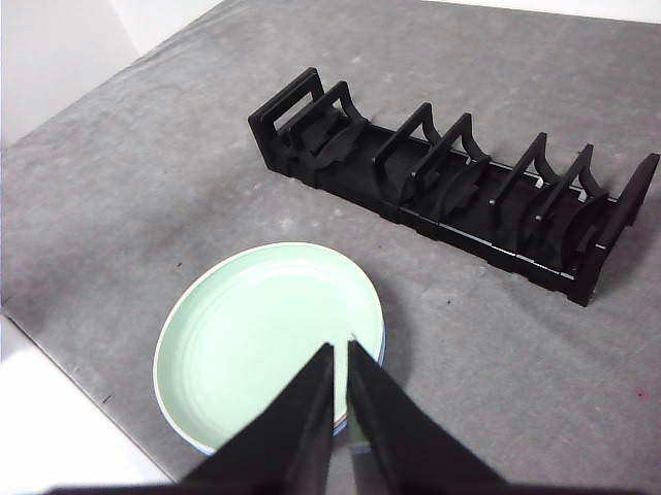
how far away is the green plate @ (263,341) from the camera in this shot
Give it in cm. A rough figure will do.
43 centimeters
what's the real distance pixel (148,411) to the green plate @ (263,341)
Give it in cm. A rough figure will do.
12 centimeters
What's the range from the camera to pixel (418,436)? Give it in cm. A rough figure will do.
8 centimeters
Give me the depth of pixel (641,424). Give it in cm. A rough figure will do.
33 centimeters
